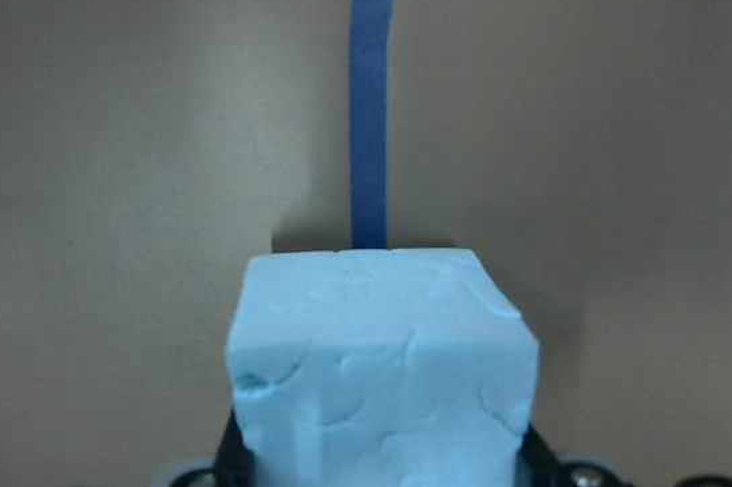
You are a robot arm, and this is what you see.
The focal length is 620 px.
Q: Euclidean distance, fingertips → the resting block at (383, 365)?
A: The fingertips are 0.052 meters from the resting block at (383, 365).
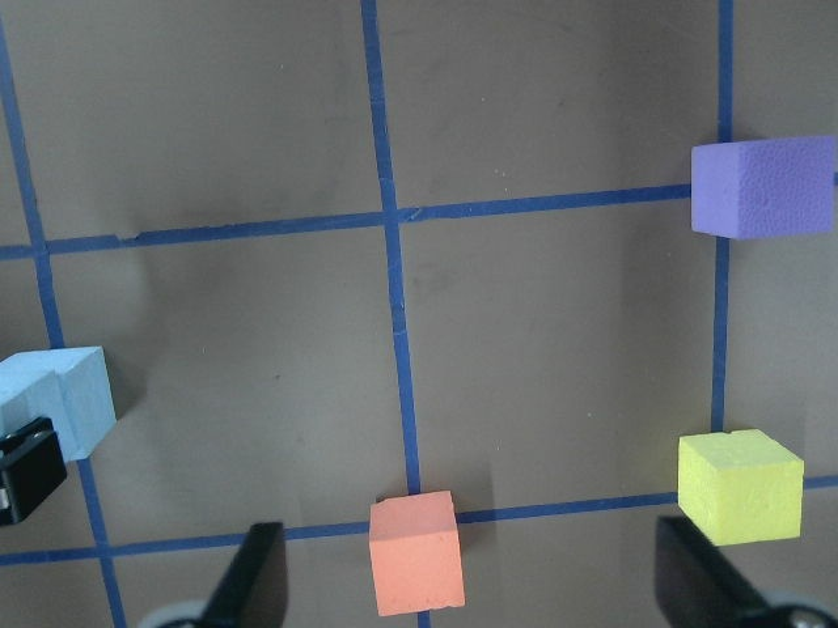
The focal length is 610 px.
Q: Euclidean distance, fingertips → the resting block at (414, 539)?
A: The fingertips are 0.271 meters from the resting block at (414, 539).
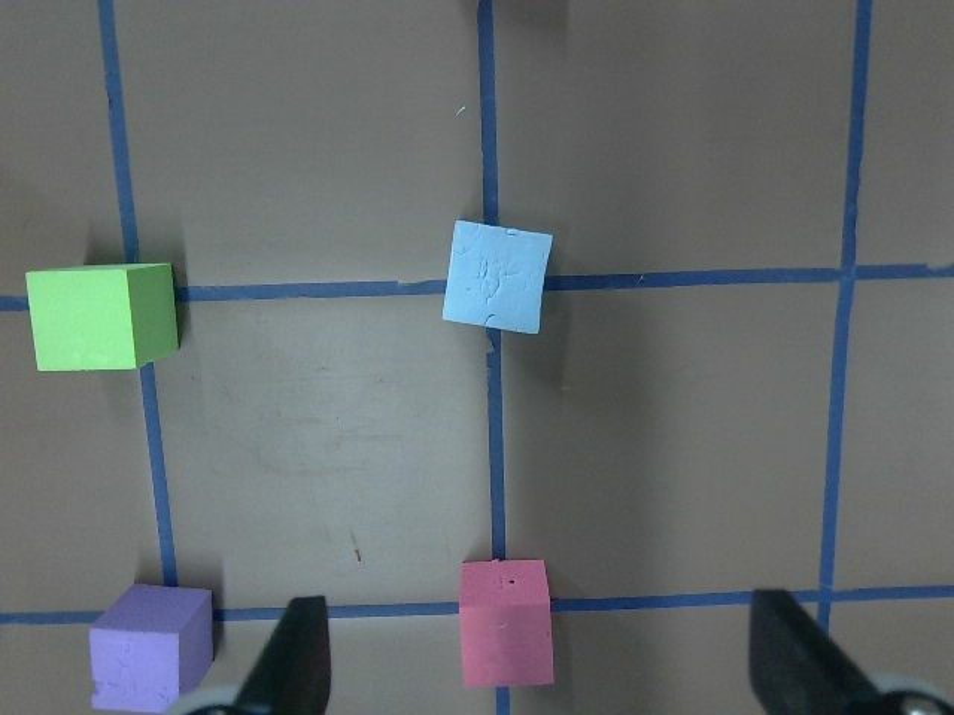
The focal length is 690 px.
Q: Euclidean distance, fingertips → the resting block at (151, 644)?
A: The fingertips are 0.403 meters from the resting block at (151, 644).
